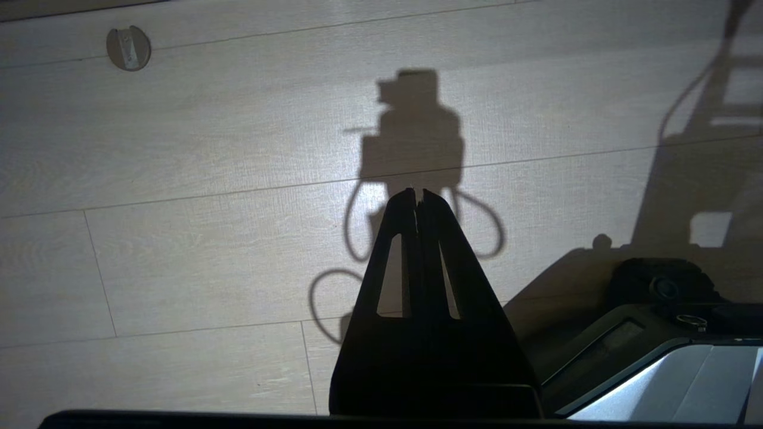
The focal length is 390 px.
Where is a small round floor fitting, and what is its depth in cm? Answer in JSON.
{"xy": [127, 47], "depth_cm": 50.3}
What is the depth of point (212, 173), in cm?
53.4
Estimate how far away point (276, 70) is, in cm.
50.5
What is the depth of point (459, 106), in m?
0.508
